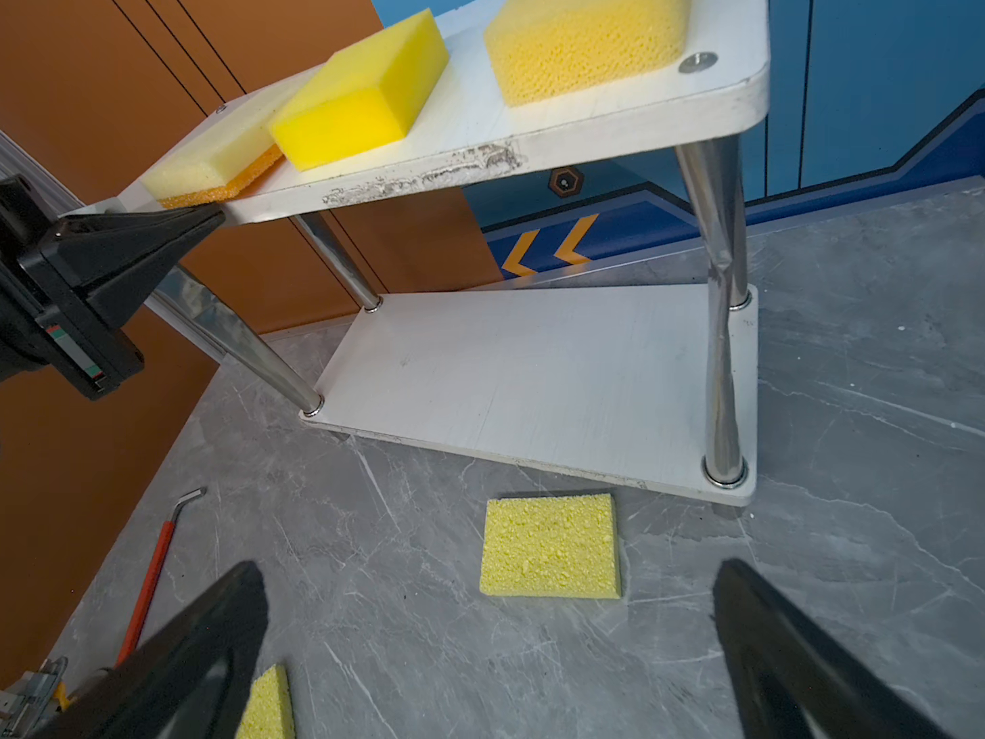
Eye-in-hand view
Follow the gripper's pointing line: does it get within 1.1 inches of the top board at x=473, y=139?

no

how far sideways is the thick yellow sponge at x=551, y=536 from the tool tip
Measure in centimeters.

Close to 5.4 centimeters to the right.

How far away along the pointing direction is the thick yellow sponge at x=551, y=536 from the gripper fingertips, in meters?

Approx. 0.229 meters.

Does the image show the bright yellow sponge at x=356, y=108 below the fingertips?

No.

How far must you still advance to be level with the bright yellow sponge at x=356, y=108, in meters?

0.169 meters ahead.

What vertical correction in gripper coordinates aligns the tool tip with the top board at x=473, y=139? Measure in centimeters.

In the tool frame, the vertical correction needed to align with the top board at x=473, y=139 is 6.9 centimeters up.

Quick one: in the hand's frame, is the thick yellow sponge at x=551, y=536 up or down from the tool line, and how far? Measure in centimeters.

In gripper coordinates, the vertical correction needed to align with the thick yellow sponge at x=551, y=536 is 25.7 centimeters down.

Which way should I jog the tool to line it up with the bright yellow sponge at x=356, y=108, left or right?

My answer: left.

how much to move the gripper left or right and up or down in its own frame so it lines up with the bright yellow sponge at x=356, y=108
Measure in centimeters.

Shift 6.4 centimeters to the left and 7.8 centimeters up.

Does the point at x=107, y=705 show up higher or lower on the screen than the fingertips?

The point at x=107, y=705 is lower in the frame.

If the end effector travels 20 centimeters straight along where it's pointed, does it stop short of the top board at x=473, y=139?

no

